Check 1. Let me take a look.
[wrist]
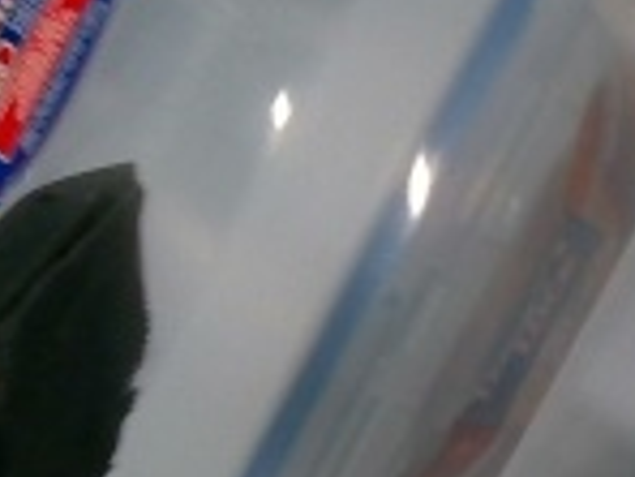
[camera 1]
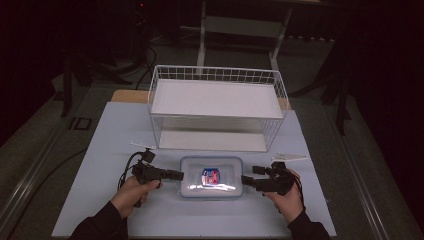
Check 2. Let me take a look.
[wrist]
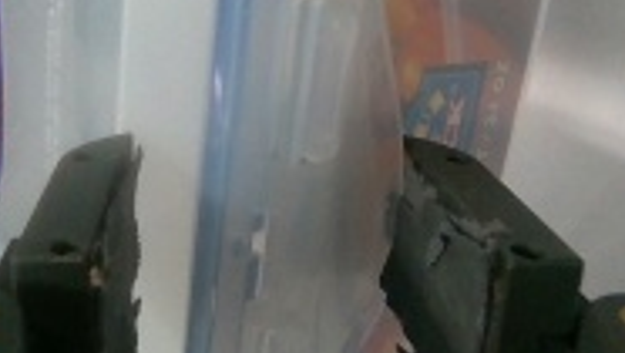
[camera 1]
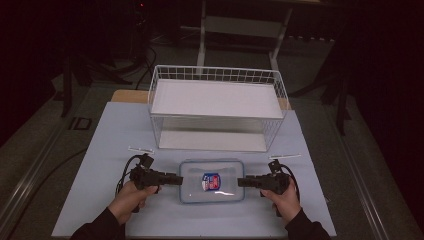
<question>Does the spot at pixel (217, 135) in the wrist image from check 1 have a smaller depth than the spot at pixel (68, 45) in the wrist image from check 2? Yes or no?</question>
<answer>no</answer>
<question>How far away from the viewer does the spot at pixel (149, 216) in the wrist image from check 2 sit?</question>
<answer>10 cm</answer>
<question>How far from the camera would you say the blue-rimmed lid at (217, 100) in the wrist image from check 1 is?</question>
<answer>16 cm</answer>
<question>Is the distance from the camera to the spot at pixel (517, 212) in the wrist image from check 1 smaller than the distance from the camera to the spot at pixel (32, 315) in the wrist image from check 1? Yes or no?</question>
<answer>no</answer>
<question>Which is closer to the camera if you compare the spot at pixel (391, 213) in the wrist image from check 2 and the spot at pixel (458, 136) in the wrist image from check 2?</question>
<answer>the spot at pixel (391, 213) in the wrist image from check 2</answer>
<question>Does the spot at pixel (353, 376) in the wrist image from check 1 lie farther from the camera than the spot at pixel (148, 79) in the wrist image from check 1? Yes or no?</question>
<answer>no</answer>
